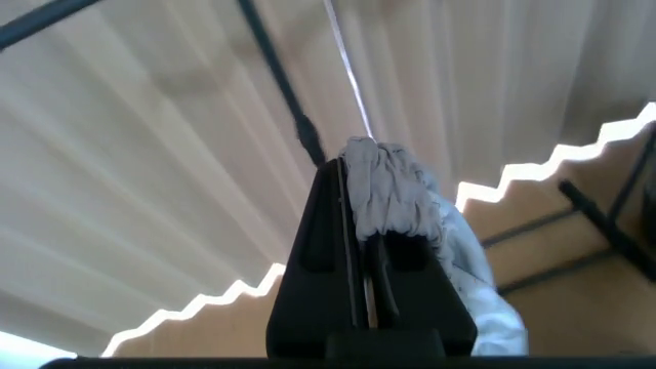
**Depth estimate for the surface at column 148, row 288, please. Use cm.**
118.2 cm.

**Could you work out the distance between the surface at column 148, row 288 and the surface at column 585, row 206 (cm)?**
152.1 cm.

**In the actual world, the surface at column 240, row 316 is how far from the surface at column 95, row 302 (cm)?**
50.3 cm.

**Let me know the depth of the surface at column 528, row 191. Use cm.**
119.7 cm.

**distance from camera to the surface at column 240, row 316 (cm)?**
124.5 cm.

**Please verify whether the lens is less than 70 cm from the surface at column 199, row 248. Answer yes or no.**
No.

**Camera distance of the surface at column 585, row 206 (cm)?**
108.4 cm.

